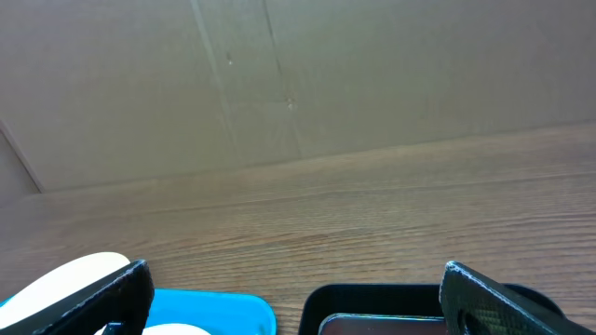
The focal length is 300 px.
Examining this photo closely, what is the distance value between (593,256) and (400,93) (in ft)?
1.207

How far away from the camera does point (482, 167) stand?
1.536 ft

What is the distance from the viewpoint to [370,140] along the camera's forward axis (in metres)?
0.617

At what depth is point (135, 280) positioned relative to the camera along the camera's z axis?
0.086m

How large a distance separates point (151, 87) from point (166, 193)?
23.9cm

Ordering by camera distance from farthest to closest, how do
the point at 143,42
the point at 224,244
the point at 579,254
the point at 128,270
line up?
the point at 143,42 → the point at 224,244 → the point at 579,254 → the point at 128,270

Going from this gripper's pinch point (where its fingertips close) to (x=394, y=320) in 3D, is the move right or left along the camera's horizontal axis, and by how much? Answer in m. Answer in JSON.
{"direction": "right", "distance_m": 0.087}

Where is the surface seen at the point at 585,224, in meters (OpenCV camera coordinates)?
(0.312, 0.063, 0.322)

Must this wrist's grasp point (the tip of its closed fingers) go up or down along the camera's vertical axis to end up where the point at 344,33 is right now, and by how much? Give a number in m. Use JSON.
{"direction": "up", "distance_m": 0.275}

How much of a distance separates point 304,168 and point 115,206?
0.436 meters

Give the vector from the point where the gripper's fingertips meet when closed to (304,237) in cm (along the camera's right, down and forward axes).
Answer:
(1.2, 6.4, 32.2)

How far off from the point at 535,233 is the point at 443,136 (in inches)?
11.36

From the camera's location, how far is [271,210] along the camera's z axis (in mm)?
501

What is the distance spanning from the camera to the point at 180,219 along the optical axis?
0.548 m

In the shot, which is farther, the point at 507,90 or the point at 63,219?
the point at 63,219

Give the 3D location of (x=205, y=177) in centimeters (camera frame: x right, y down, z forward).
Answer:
(-21.0, 2.7, 70.3)

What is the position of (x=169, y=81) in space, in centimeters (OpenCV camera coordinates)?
(-27.7, -18.5, 65.9)

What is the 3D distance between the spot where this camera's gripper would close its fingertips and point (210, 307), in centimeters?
28.3

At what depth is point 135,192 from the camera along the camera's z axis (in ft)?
2.367

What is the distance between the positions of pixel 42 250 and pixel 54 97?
1.310 ft

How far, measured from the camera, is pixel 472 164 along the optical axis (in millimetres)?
483

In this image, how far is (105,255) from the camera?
408 millimetres

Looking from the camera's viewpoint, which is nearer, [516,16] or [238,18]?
[516,16]

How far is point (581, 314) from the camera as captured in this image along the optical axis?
24.3cm

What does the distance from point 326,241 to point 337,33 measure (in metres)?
0.372

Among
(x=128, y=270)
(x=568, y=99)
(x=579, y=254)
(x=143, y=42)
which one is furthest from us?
(x=143, y=42)
